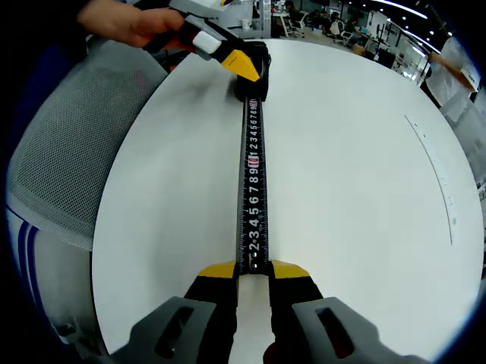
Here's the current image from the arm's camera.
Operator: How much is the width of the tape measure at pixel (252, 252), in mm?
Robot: about 23 millimeters
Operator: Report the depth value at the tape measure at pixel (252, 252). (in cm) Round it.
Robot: about 12 centimeters
